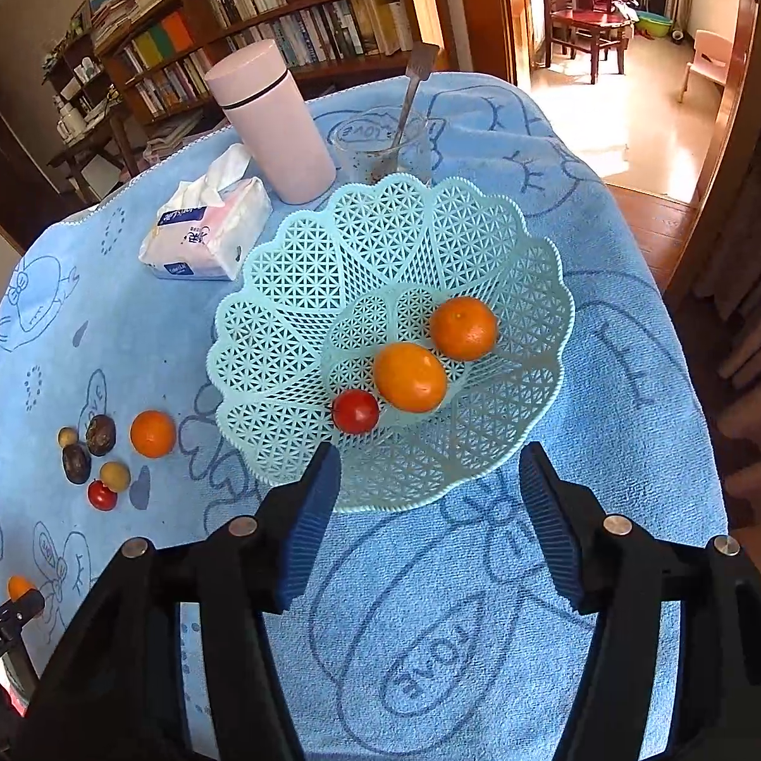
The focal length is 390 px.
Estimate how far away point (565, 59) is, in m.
1.992
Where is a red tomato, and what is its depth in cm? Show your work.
Location: (355, 411)
Edges: (331, 412), (379, 412)
Size in the image = 379 − 331 = 48 px
Actual size ≈ 2.8 cm
Distance = focal length × actual size ÷ size in the image = 390 × 2.8 ÷ 48 = 22.8 cm
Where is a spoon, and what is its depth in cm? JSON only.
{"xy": [408, 101], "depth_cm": 26.4}
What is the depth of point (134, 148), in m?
1.496
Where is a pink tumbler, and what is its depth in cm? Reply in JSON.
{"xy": [272, 122], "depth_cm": 26.0}
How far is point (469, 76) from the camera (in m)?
0.377
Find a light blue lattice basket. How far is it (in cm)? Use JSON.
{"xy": [304, 293], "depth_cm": 26.9}
